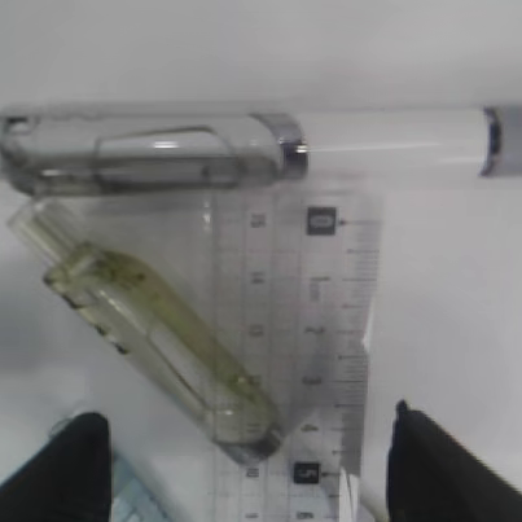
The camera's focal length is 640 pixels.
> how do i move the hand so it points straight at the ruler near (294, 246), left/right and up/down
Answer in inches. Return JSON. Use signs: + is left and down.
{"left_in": -0.3, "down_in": -1.5}
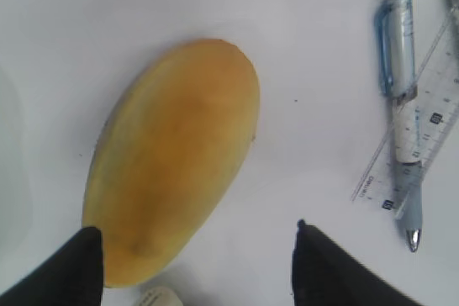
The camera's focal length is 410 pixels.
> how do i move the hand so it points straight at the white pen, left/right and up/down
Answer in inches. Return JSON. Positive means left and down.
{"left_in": -3.6, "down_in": -2.3}
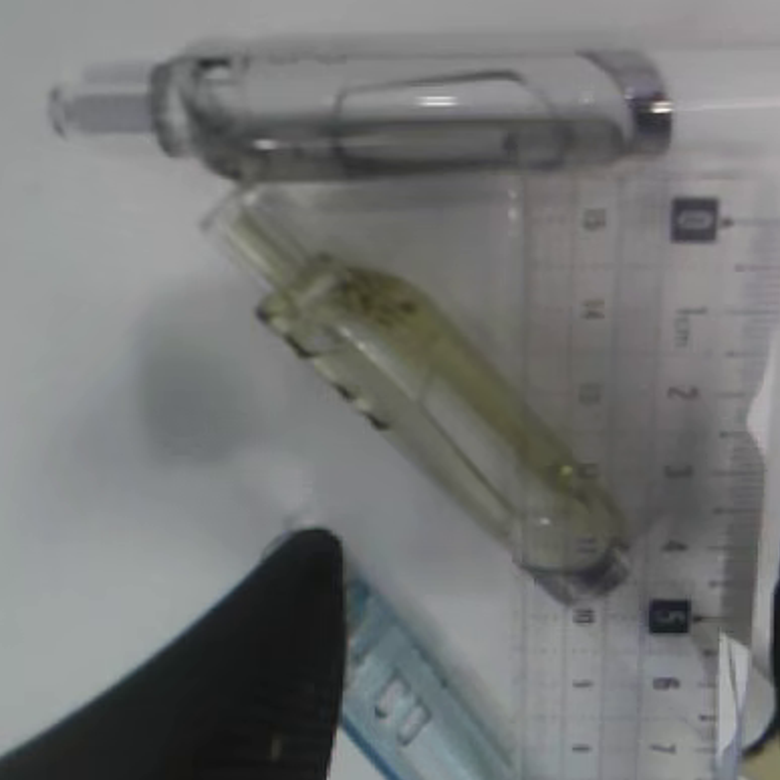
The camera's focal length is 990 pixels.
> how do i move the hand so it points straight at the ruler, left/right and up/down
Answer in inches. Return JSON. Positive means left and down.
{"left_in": -0.4, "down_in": -1.5}
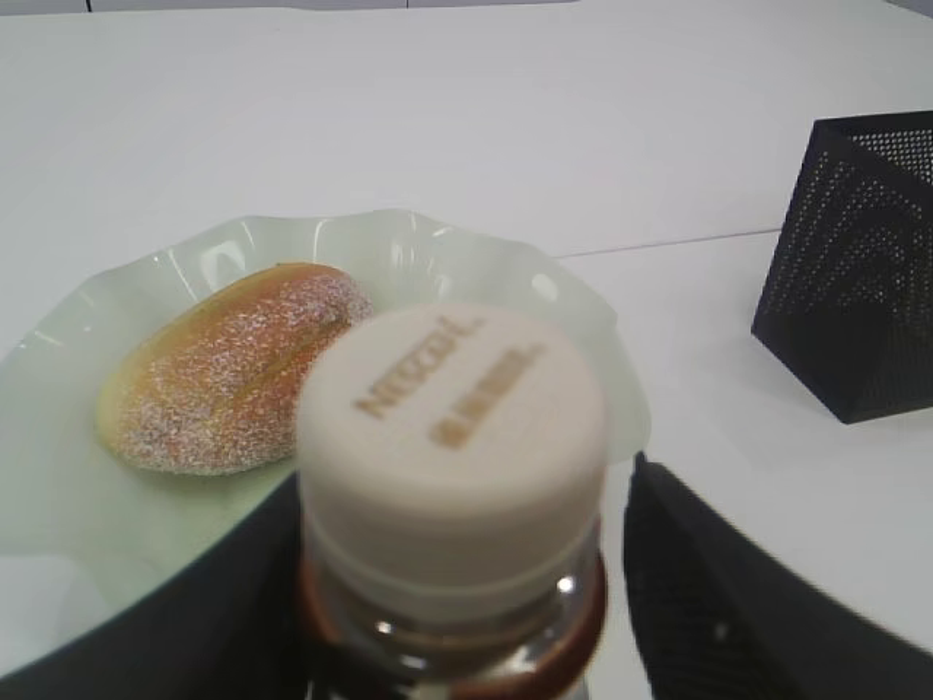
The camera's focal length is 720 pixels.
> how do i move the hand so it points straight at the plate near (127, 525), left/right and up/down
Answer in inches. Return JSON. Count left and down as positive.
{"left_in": 4.4, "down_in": 2.8}
